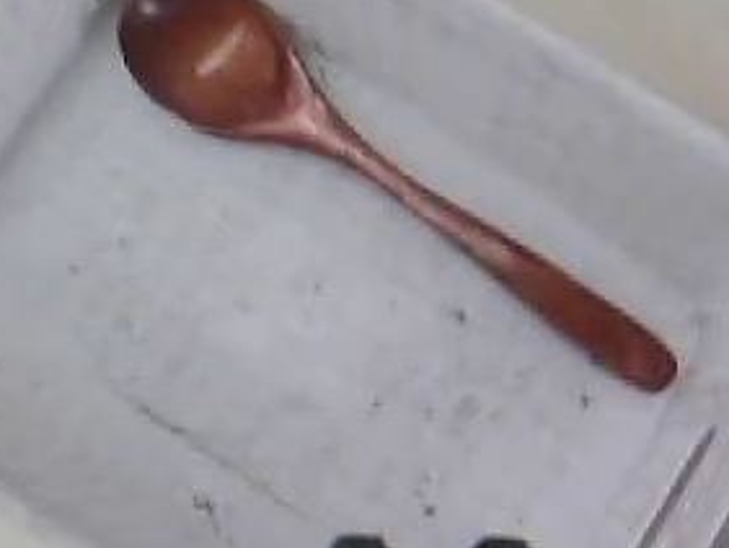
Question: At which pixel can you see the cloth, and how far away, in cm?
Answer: No cloth in view, so I can't say.

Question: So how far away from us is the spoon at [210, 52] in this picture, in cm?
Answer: From the lens, the spoon at [210, 52] is about 34.8 centimetres away.

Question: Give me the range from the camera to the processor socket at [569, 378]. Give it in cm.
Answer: I don't see any processor socket in this image.

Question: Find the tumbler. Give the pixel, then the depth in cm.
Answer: This image doesn't seem to have a tumbler in it.

